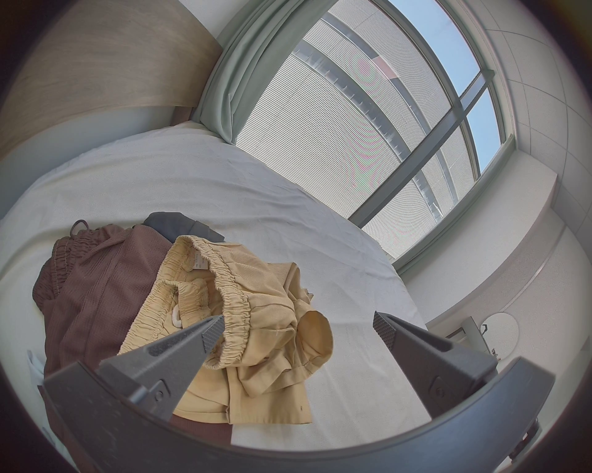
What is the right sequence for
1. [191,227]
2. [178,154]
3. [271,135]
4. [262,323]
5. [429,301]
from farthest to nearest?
[429,301]
[271,135]
[178,154]
[191,227]
[262,323]

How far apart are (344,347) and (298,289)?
0.691 ft

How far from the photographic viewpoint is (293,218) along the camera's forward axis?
0.672 meters

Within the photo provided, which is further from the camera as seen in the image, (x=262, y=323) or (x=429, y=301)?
(x=429, y=301)

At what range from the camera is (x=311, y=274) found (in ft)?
1.564

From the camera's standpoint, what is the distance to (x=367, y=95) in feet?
2.844

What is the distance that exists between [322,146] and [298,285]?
1110 millimetres

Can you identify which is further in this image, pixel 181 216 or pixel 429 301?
pixel 429 301

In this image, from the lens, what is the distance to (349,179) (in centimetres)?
131.8

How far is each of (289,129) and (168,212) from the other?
102.8 cm

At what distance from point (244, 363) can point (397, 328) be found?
162 millimetres

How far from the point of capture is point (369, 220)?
147.5 cm

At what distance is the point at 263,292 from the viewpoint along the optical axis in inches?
7.82

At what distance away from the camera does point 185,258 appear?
20.5 cm

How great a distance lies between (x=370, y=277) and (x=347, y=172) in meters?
0.914

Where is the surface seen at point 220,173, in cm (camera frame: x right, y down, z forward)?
(-27.9, -23.9, 54.2)

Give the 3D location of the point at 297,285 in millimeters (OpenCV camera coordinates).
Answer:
(4, 101, 329)

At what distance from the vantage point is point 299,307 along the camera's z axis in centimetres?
24.4

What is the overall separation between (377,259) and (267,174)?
38.45 inches

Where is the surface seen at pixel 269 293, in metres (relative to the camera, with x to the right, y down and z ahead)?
(-0.035, 0.075, 0.204)

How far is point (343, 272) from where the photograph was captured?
625 mm

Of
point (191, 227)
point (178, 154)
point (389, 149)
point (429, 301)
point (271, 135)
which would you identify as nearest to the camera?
point (191, 227)

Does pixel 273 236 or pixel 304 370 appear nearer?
pixel 304 370
